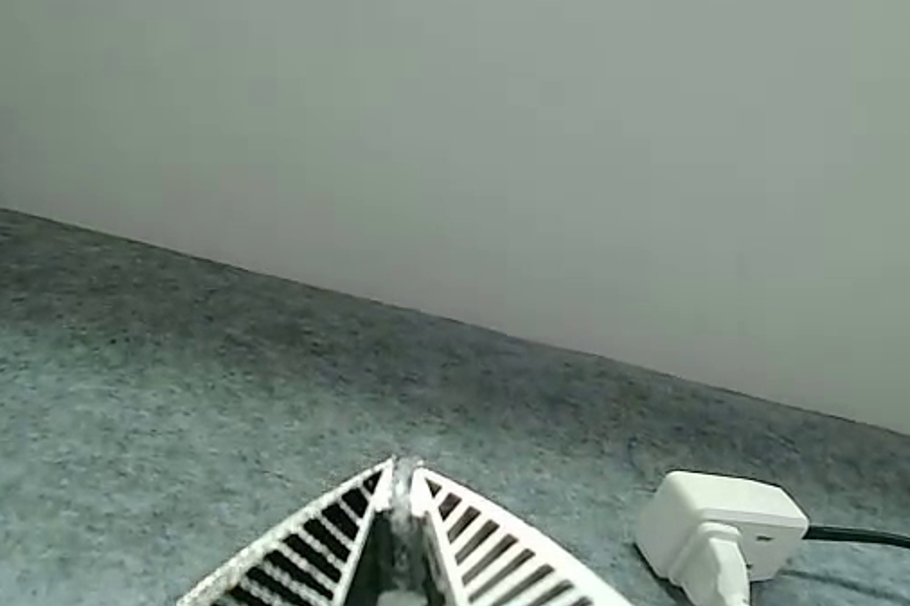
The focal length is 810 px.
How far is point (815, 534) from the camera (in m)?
0.28
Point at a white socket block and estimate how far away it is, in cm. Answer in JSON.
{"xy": [759, 509], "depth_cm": 24.5}
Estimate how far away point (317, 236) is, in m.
0.35
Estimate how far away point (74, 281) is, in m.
0.29
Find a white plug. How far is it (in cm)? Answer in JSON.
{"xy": [714, 534], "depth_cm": 23.2}
